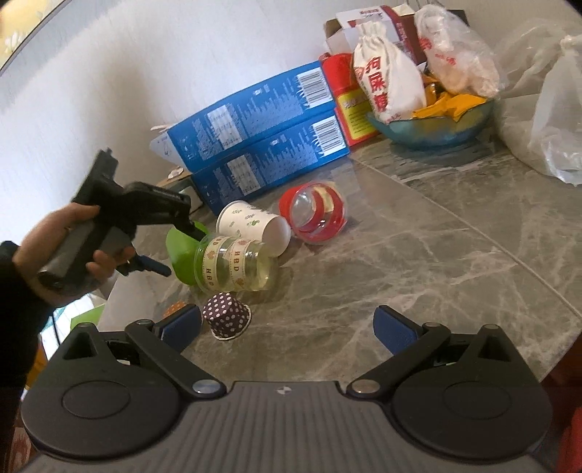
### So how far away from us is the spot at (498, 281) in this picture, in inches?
About 6.9 inches.

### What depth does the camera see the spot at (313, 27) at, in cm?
About 58.0 centimeters.

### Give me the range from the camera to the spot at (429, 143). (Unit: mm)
About 360 millimeters.

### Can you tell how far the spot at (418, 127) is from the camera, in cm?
About 33.4 centimeters.

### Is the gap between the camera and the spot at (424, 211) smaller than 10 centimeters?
No.

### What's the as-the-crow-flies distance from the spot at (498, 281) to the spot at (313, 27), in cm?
About 76.0 centimeters.

